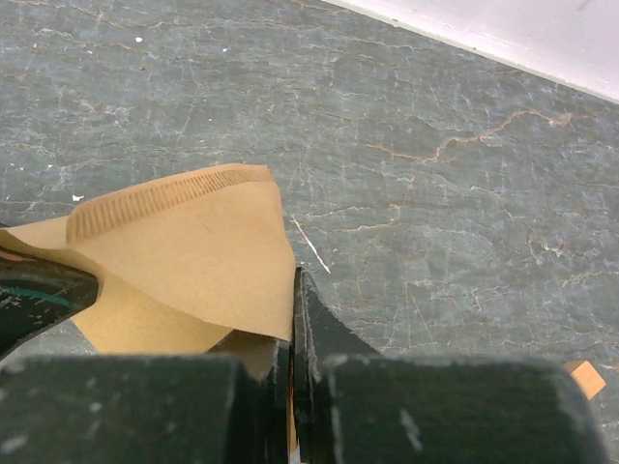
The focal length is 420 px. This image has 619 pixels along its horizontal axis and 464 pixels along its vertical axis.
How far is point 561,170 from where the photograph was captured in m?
0.477

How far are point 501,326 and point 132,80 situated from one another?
1.508ft

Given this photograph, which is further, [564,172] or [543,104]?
[543,104]

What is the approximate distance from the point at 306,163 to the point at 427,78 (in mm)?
191

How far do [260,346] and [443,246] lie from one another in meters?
0.375

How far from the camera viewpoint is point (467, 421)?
1.21 inches

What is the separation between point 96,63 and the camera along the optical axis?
0.454m

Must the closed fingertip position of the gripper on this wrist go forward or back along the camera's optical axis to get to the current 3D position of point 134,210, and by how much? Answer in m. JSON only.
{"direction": "back", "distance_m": 0.038}

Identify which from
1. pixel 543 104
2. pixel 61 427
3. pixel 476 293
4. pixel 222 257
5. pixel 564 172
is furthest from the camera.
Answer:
pixel 543 104

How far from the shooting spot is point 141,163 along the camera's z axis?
0.419 m

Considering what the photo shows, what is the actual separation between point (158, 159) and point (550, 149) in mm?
437

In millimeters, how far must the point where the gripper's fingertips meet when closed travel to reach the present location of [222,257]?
43

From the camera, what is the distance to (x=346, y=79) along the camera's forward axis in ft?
1.593

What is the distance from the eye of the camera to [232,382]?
0.115ft

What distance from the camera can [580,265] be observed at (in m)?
0.439

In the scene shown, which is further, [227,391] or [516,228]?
[516,228]

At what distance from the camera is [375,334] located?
0.388 meters

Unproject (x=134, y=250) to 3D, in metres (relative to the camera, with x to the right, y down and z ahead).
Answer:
(-0.044, 0.005, 0.104)

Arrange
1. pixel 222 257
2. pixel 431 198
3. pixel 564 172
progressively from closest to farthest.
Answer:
pixel 222 257 < pixel 431 198 < pixel 564 172

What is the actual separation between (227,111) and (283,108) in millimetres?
61

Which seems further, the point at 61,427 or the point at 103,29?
the point at 103,29

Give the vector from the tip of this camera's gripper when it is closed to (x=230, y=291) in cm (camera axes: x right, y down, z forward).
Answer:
(-1.4, -0.3, -4.8)

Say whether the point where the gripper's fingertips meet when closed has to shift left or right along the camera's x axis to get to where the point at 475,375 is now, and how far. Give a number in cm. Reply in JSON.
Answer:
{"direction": "right", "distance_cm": 1.9}

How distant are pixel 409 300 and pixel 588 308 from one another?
0.185 metres

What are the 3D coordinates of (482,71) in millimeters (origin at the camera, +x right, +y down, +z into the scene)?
(211, -197, 514)

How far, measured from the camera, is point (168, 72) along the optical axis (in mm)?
460

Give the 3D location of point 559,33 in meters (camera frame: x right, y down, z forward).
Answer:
(0.293, -0.233, 0.495)
